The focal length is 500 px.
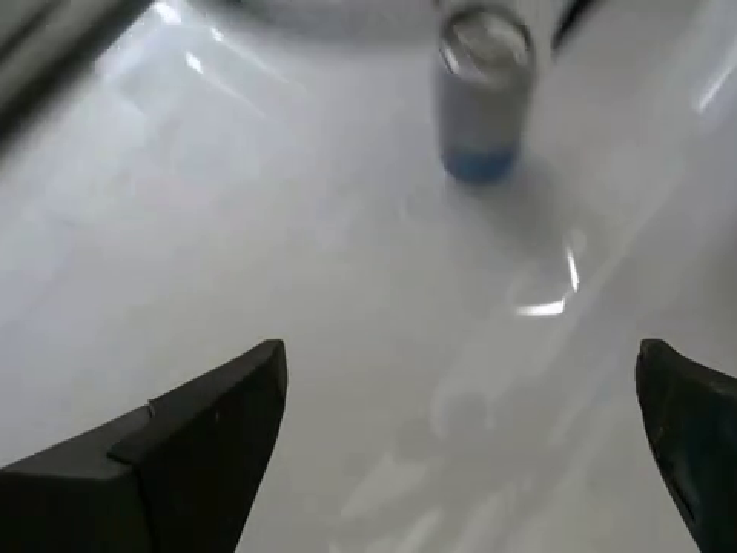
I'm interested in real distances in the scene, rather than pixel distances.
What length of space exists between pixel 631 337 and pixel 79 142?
48.5cm

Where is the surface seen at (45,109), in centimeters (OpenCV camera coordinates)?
(-29.0, -15.1, 47.8)

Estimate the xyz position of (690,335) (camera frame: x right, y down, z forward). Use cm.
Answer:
(22.5, 4.1, 32.5)

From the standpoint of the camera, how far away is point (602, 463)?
315 millimetres

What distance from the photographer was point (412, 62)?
422 mm

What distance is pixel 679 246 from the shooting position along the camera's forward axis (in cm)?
34.2

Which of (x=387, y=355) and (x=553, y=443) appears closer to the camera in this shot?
(x=553, y=443)

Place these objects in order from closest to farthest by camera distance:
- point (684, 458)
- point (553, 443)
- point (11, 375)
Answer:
point (684, 458) < point (553, 443) < point (11, 375)

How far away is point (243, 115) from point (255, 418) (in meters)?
0.39

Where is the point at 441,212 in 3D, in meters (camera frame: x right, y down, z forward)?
(0.057, -0.049, 0.382)

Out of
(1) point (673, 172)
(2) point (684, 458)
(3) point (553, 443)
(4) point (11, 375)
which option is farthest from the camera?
(4) point (11, 375)

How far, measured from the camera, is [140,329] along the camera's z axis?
404 mm

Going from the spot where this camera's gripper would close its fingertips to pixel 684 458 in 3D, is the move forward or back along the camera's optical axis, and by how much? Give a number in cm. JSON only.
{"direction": "back", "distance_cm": 2.4}

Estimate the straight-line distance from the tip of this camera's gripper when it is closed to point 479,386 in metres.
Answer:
0.25

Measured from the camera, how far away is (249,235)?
40.7cm

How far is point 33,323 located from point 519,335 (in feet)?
1.26

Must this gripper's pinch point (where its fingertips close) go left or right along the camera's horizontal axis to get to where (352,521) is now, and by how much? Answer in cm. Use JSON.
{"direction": "left", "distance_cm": 3.1}

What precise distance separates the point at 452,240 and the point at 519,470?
0.558 ft

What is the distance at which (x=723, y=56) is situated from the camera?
37.2 centimetres

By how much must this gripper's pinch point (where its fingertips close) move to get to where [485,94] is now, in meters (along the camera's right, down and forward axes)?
(0.050, -0.130, 0.186)

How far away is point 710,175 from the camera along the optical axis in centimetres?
35.1

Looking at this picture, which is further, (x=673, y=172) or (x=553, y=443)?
(x=673, y=172)

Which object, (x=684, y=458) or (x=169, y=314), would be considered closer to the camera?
(x=684, y=458)

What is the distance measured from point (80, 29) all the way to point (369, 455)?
0.46m

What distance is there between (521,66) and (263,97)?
24.0 cm

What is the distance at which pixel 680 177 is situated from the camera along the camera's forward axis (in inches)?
13.97

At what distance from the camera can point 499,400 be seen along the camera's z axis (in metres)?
0.34
